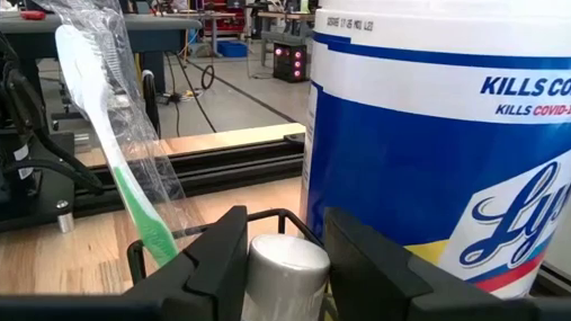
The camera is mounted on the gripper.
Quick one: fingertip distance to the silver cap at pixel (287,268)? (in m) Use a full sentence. The distance from the fingertips to the silver cap at pixel (287,268) is 0.020 m.
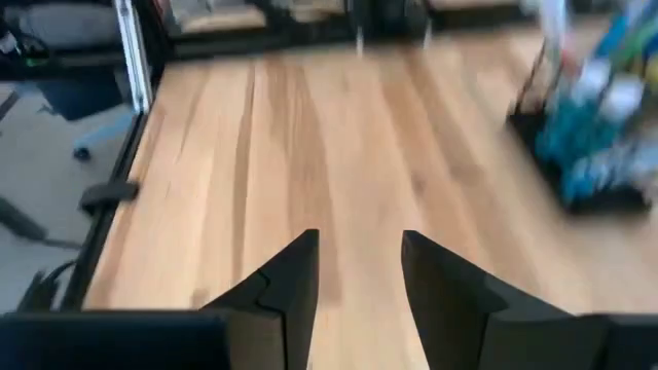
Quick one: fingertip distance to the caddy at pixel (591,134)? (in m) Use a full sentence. The distance from the fingertips to the caddy at pixel (591,134) is 0.308 m.
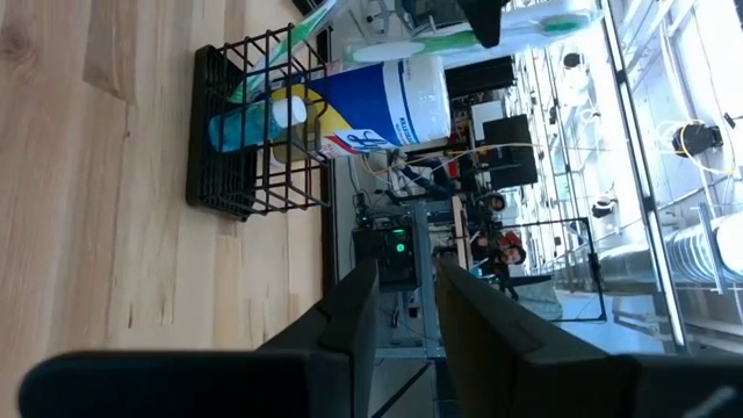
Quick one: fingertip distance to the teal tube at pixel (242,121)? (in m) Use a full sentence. The distance from the fingertips to the teal tube at pixel (242,121) is 0.257 m.
